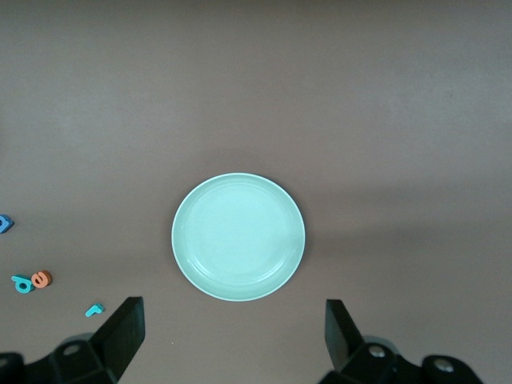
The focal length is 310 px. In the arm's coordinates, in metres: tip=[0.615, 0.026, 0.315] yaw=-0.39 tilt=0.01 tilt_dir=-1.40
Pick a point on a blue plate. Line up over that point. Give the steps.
Blue plate: pixel (238, 234)
Where the gripper would land: (248, 207)
Error right in the image: about -0.015 m
Error up in the image: about -0.042 m
Image right, in the arm's axes = (cos(yaw), sin(yaw)) = (cos(-0.39), sin(-0.39)) = (0.925, -0.380)
Image up, in the arm's axes = (-sin(yaw), cos(yaw)) = (0.380, 0.925)
Move = error right * image right + error up * image up = -0.015 * (0.925, -0.380) + (-0.042) * (0.380, 0.925) = (-0.030, -0.033) m
New position = tip + move = (0.615, 0.026) + (-0.030, -0.033) = (0.585, -0.007) m
Distance to move = sqrt((-0.030)^2 + (-0.033)^2) = 0.045 m
Lined up before moving (within 0.02 m)? 0.045 >= 0.02, so no
